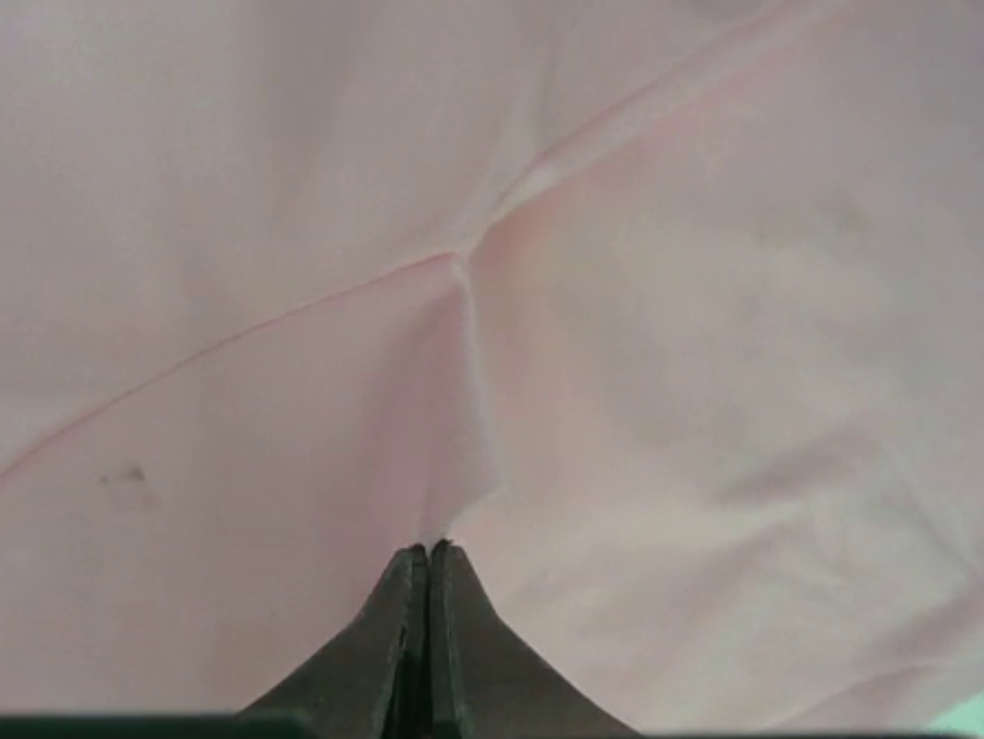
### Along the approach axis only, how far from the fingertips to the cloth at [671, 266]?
0.122 metres

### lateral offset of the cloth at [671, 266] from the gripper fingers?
0.070 metres to the right

